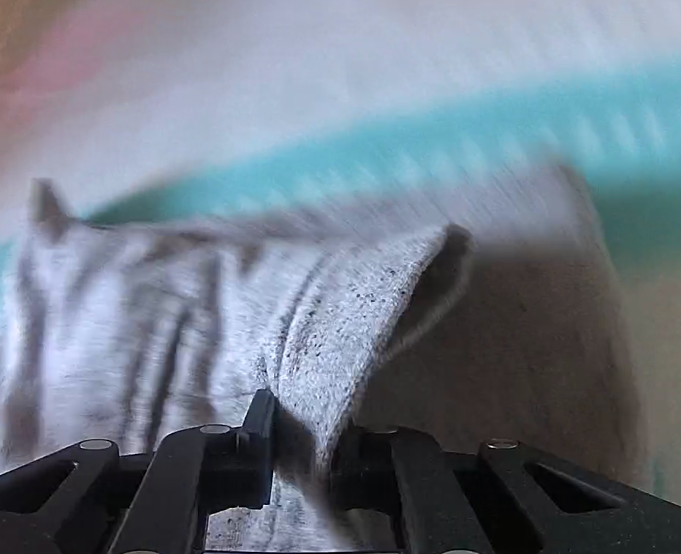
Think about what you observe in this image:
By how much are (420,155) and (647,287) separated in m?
0.146

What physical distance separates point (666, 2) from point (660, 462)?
285 mm

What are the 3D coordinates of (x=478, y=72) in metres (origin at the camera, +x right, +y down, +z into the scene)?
(0.086, -0.127, 0.314)

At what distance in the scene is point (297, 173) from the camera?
33.6 centimetres

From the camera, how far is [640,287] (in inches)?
8.39

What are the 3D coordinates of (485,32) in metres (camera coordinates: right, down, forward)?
(0.097, -0.162, 0.327)

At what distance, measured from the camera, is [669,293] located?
0.677 feet

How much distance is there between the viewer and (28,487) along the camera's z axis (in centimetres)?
7.3

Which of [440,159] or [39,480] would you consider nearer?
[39,480]

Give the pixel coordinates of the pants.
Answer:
[342,324]

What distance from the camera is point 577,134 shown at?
265 millimetres

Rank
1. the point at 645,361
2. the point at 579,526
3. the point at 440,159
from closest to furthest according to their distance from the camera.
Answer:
the point at 579,526
the point at 645,361
the point at 440,159

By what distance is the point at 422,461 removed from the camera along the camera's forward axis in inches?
3.43

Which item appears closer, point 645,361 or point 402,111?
point 645,361

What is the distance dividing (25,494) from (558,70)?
1.060 feet

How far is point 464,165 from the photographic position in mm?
286

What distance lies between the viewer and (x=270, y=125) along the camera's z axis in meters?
0.370

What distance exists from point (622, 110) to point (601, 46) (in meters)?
0.055
